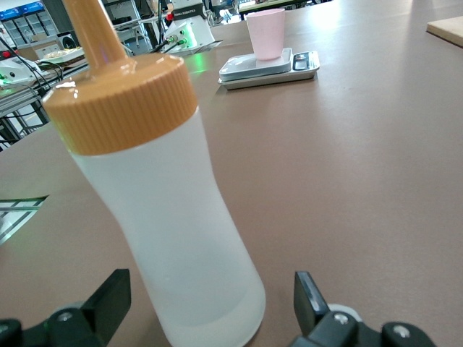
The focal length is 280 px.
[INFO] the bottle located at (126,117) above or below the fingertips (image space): above
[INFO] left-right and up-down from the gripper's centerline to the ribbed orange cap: left by 2.5 cm, up by 8.8 cm
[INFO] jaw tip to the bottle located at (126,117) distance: 11.3 cm
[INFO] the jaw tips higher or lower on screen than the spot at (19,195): lower
